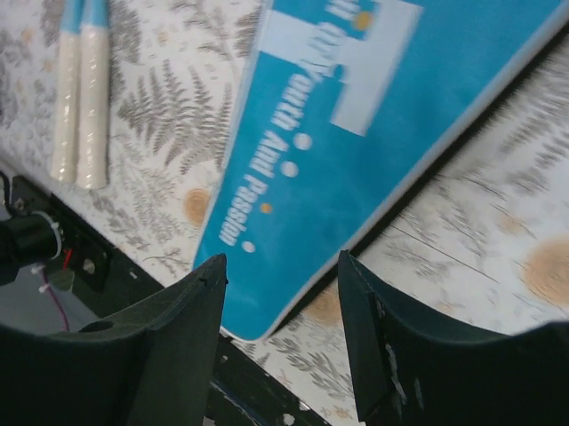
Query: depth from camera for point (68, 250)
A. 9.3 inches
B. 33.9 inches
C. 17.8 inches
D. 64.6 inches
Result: C. 17.8 inches
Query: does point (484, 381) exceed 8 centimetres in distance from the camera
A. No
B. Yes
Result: A. No
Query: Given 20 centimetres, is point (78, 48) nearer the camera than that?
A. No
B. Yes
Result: A. No
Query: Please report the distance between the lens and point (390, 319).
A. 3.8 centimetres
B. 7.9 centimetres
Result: B. 7.9 centimetres
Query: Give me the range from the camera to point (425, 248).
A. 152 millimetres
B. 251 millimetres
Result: B. 251 millimetres
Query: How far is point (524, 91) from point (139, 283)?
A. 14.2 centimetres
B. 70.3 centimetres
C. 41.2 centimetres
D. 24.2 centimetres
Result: C. 41.2 centimetres
